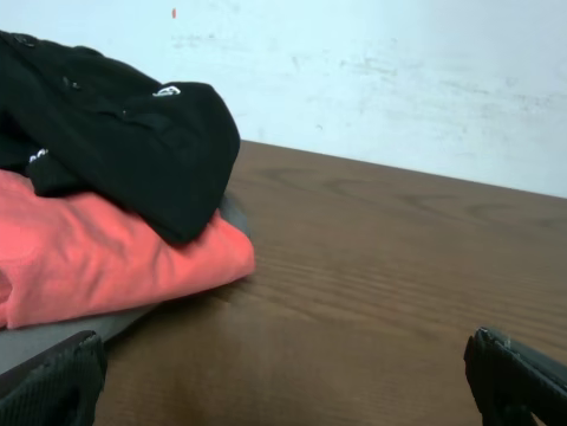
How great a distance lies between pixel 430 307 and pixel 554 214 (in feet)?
1.157

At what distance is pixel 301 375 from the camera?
27.8 centimetres

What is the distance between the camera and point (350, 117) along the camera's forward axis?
57.9cm

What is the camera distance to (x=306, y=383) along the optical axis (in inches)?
10.74

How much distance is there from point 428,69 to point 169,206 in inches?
17.66

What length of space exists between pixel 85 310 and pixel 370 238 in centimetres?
30.9

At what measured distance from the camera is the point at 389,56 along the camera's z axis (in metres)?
0.528

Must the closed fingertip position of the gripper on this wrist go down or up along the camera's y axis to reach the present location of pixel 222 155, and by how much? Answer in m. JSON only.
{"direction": "up", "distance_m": 0.075}

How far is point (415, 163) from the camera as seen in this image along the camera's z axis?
0.610 m

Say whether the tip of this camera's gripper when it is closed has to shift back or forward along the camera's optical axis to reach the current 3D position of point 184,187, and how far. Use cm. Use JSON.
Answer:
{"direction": "forward", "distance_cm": 15.1}

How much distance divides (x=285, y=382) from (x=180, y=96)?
21.7 centimetres

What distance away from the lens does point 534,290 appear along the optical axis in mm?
404

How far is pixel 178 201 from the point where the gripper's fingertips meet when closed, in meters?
0.166

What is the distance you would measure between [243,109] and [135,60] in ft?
0.564

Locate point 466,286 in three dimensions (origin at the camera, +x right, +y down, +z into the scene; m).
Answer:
(0.188, 0.076, 0.392)

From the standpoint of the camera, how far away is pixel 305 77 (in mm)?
553

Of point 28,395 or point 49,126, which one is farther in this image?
point 49,126

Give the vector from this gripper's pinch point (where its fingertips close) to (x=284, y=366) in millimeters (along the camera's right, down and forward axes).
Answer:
(0, 79, 187)

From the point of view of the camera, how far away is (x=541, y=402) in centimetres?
6.8

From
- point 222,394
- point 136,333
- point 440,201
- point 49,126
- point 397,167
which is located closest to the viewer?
point 49,126

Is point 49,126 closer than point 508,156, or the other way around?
point 49,126

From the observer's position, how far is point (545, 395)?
2.65 inches

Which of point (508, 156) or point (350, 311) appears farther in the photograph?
point (508, 156)

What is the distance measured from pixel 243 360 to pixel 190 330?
4.8cm

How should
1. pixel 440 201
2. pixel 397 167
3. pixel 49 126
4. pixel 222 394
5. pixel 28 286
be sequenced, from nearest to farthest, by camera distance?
pixel 28 286, pixel 49 126, pixel 222 394, pixel 440 201, pixel 397 167

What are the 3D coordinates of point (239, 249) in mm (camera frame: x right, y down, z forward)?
(-33, 27, 284)

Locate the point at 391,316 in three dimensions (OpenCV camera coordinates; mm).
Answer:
(96, 92, 340)
